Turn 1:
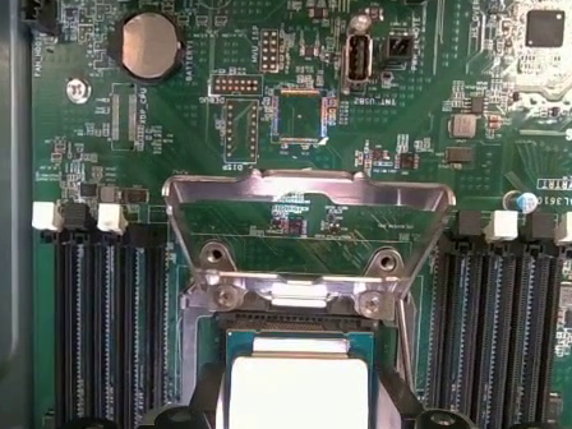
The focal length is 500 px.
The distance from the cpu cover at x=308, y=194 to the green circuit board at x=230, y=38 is 6 cm.
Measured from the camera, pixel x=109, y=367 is 16 cm away.
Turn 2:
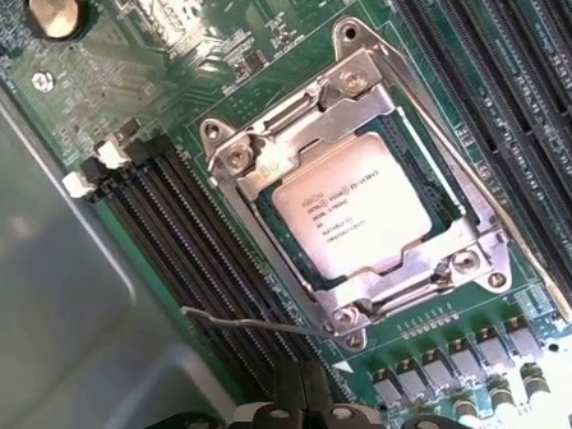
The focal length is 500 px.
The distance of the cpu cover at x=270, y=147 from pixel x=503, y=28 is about 8 cm.
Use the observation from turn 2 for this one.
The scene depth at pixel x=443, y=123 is 16 cm.
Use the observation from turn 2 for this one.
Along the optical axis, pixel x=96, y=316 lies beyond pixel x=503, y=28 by 3 cm.
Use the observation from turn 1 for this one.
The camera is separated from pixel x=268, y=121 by 16 cm.
